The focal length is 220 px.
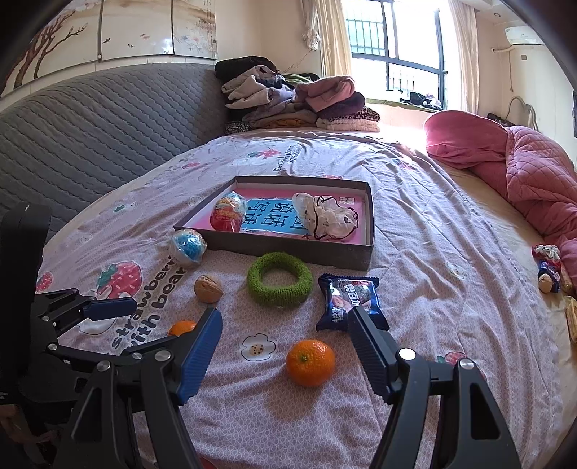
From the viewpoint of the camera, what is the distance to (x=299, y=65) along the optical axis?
1975 mm

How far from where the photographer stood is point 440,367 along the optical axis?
0.07m

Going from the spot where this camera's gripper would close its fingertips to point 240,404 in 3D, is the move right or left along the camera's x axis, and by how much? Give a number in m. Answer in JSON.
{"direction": "left", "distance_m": 0.039}

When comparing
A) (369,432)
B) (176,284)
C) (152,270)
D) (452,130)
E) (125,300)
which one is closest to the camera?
(369,432)

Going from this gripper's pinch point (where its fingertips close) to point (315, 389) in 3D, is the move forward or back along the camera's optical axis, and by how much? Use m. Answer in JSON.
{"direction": "forward", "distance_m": 0.031}

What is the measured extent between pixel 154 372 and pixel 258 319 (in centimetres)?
15.7

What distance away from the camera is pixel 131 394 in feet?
0.19

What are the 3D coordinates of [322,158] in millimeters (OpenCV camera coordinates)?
(112, -289, 630)

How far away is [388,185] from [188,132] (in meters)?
1.06

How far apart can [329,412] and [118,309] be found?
20.9 cm

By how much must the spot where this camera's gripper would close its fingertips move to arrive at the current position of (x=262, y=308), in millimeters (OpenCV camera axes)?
(-26, 22, 97)

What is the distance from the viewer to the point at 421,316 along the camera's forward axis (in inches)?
7.57

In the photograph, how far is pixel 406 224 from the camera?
0.34 metres

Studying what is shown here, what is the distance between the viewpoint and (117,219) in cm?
42.6

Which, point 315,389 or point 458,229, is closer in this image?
point 315,389

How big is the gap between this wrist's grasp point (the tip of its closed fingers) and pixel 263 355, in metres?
0.09

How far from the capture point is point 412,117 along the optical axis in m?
2.07

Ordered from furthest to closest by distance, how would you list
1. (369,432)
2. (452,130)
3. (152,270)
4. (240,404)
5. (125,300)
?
(452,130)
(152,270)
(125,300)
(240,404)
(369,432)

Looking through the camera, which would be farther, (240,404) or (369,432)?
(240,404)

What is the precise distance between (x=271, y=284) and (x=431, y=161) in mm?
646

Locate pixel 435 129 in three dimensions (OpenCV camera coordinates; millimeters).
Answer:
(598, -496, 638)

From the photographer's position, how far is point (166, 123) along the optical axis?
0.84 metres

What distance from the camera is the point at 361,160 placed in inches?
22.81

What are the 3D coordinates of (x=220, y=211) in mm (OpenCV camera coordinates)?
(-99, -61, 320)

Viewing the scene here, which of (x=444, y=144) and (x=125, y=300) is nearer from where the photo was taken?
(x=125, y=300)

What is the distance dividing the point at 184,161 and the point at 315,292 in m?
0.77

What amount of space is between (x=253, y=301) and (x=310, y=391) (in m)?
0.11
